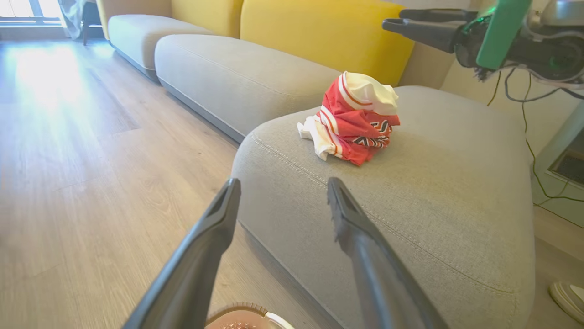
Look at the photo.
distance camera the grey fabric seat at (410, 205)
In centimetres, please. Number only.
32.8
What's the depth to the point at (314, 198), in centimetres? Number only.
37.7
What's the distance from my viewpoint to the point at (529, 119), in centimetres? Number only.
101.7
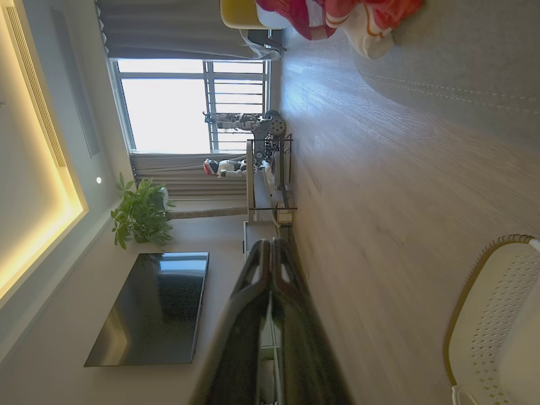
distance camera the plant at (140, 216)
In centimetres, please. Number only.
335.1
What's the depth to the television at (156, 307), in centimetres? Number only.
240.5
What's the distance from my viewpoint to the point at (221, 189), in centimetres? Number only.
382.8
